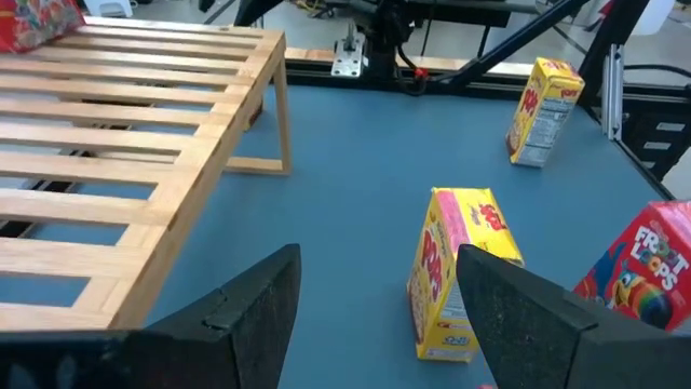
**Question:** Shift the hand to face the wooden rack located at 118,162: how much over and up or down?
**Answer:** left 0.127 m; up 0.012 m

**Question:** Approach-axis distance from fingertips to the wooden rack located at 118,162, please.
**Answer:** 0.074 m

